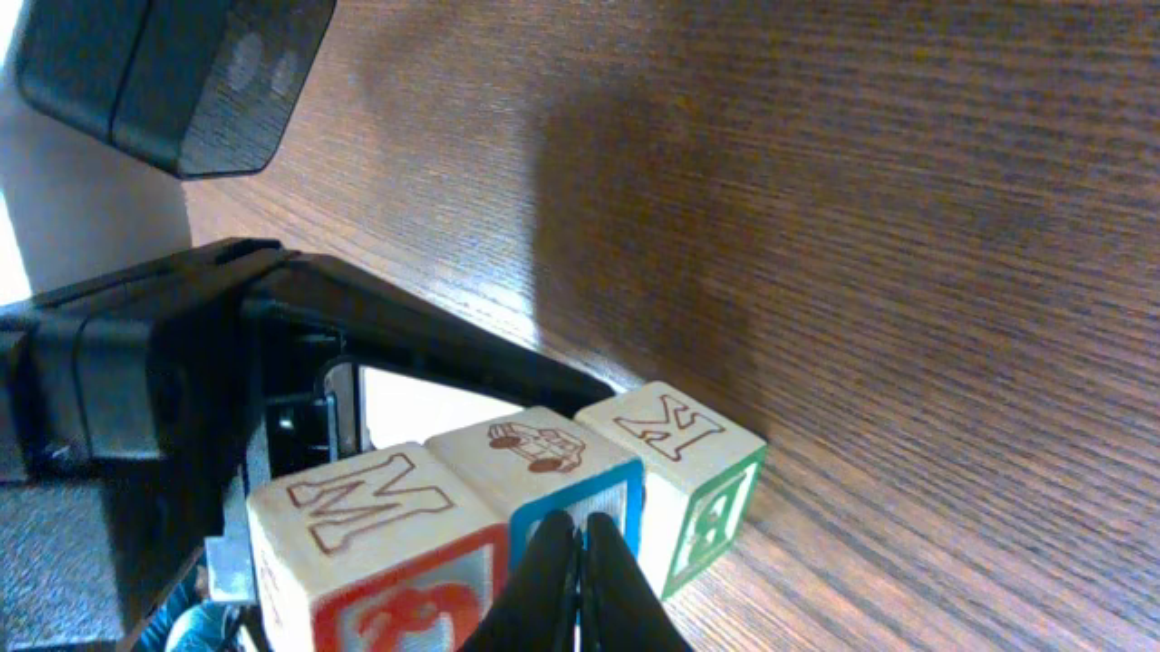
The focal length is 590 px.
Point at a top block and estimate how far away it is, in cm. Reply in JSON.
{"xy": [702, 455], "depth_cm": 11.6}
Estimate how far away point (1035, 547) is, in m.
0.095
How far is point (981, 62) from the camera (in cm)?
8.8
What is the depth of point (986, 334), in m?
0.094
